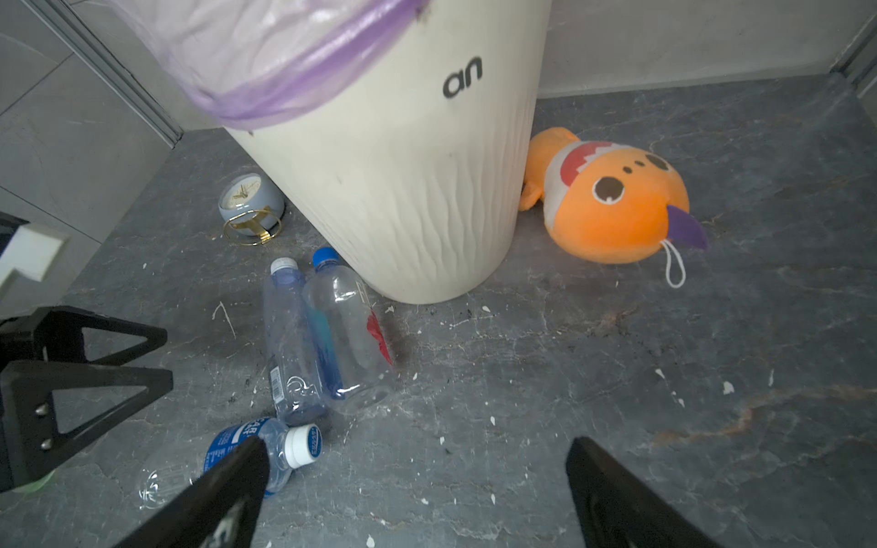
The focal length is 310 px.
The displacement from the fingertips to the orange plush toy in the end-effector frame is 165 millimetres to the right, 28 millimetres up and 191 millimetres forward.
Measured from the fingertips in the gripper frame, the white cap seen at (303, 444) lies 99 millimetres to the left, 158 millimetres down and 117 millimetres forward.
